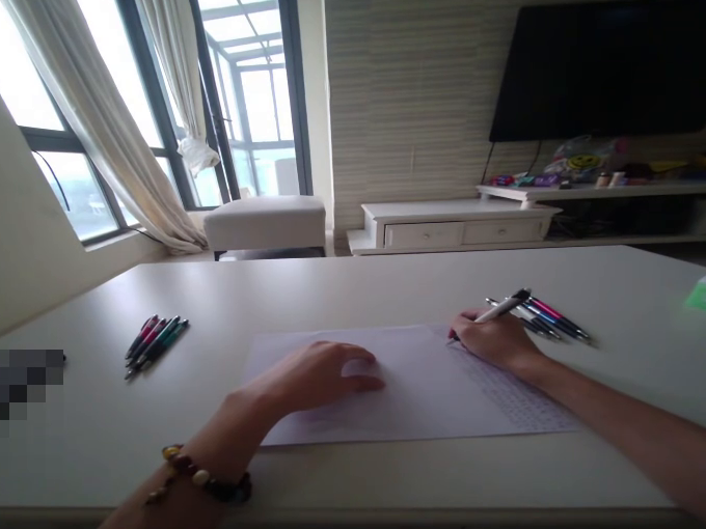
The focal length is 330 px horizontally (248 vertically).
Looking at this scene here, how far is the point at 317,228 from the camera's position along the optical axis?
78.60 inches

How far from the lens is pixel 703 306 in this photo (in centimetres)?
52.2

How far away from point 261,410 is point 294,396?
3.0cm

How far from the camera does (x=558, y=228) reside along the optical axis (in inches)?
77.19

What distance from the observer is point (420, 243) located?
1.720 m

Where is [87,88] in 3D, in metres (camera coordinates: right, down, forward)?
(-1.186, -1.031, 1.483)

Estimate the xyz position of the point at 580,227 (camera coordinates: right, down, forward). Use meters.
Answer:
(1.200, -0.241, 1.961)

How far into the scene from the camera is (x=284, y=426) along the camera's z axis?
265mm

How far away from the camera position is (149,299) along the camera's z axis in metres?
1.962

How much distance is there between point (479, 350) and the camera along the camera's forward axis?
1.135 ft

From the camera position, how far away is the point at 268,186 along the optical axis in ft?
17.987

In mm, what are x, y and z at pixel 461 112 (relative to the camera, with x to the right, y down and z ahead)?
(554, -1052, 1979)

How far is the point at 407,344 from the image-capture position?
41.4 centimetres
